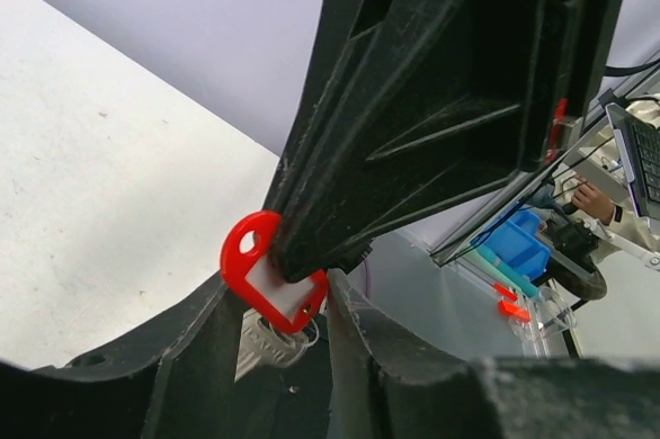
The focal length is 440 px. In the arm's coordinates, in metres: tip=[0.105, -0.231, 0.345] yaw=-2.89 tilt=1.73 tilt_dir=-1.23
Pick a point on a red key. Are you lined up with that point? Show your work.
Red key: pixel (266, 277)
Where the gripper would land, going straight down: (282, 275)
Gap right in the image ≈ -0.015 m
Gap up in the image ≈ -0.023 m
Image right, in the arm's axes = (cos(yaw), sin(yaw)) = (cos(-2.89), sin(-2.89)) = (-0.969, -0.249)
Image up, in the arm's axes = (-sin(yaw), cos(yaw)) = (0.249, -0.969)
Move = gap right × image right + gap up × image up = -0.015 × (-0.969, -0.249) + (-0.023) × (0.249, -0.969) = (0.009, 0.026) m
Target = tip + move = (0.105, -0.231) + (0.009, 0.026) = (0.114, -0.205) m
Distance to move = √(0.009² + 0.026²) = 0.028 m
Lined up (within 0.02 m)? 0.028 ≥ 0.02, so no
